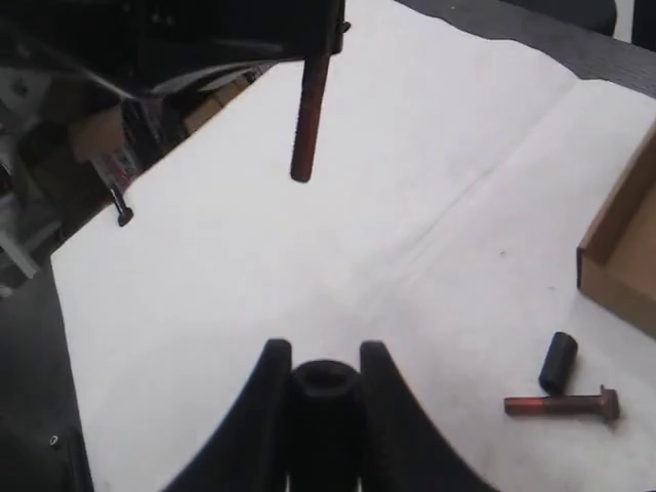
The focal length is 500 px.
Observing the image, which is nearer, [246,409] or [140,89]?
[246,409]

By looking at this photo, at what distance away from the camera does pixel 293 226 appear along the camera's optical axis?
477 mm

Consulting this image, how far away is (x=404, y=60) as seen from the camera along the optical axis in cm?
55.4

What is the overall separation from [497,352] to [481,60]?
12.07 inches

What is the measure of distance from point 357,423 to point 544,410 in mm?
245

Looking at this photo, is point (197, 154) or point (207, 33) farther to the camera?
point (197, 154)

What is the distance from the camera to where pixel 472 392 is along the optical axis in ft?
1.064

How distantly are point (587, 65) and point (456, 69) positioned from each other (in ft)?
0.397

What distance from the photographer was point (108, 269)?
0.535 meters

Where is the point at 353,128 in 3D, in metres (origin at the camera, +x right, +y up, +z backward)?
(0.018, 0.098, -0.525)

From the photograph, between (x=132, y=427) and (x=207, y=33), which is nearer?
(x=207, y=33)

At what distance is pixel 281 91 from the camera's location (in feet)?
1.967

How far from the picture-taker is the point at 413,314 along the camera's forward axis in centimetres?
37.6

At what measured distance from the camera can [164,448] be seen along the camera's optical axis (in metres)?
0.387

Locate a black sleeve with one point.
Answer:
(325, 394)

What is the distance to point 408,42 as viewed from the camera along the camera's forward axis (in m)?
0.568

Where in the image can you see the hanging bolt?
[306, 122]

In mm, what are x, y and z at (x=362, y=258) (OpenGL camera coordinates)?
(22, -30, -425)
